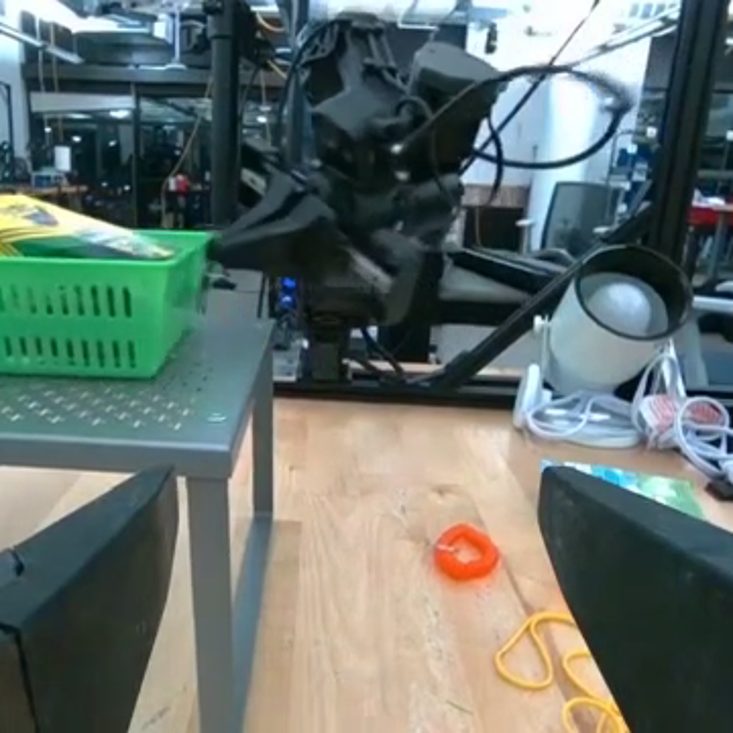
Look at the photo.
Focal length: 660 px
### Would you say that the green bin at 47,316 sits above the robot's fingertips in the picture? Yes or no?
yes

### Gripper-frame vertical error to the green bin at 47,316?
down by 22 mm

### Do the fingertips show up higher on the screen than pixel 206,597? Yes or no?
yes

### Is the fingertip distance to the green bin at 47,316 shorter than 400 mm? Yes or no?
yes

